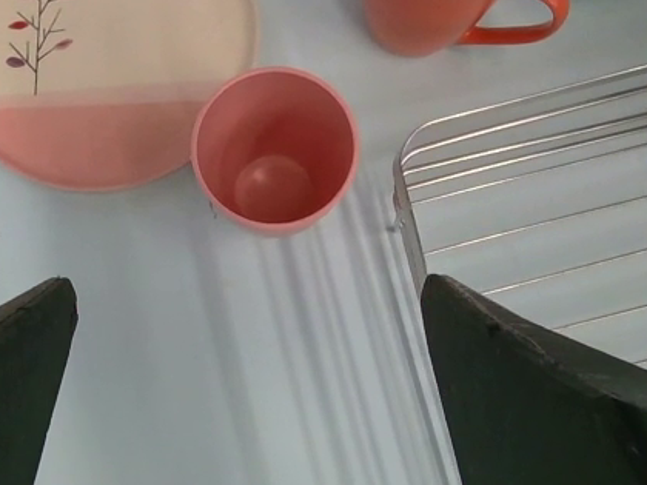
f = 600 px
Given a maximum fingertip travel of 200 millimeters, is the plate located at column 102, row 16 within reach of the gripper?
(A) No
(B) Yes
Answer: A
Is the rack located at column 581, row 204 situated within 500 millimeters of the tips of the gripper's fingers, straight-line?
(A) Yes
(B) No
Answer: A
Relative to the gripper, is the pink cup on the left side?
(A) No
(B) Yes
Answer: A
